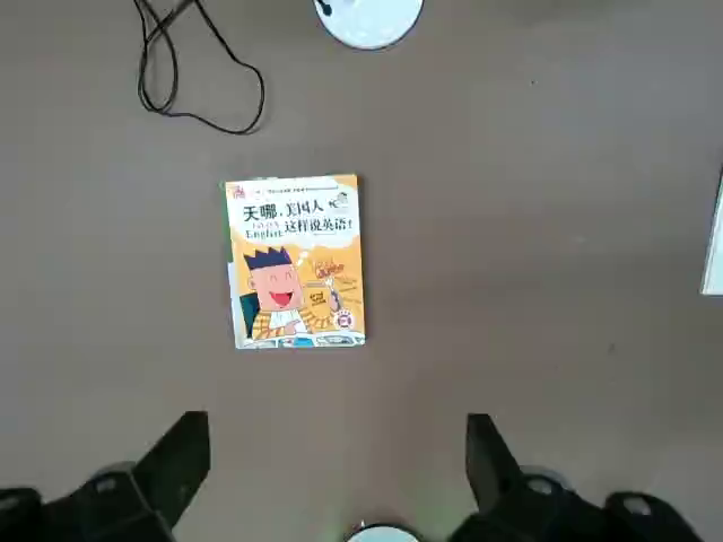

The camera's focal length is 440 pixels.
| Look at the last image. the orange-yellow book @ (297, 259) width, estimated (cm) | 18 |
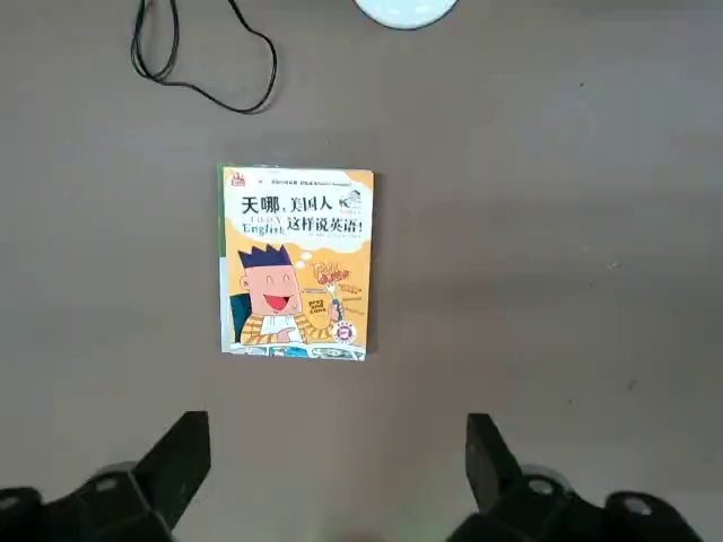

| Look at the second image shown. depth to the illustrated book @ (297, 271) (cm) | 54 |
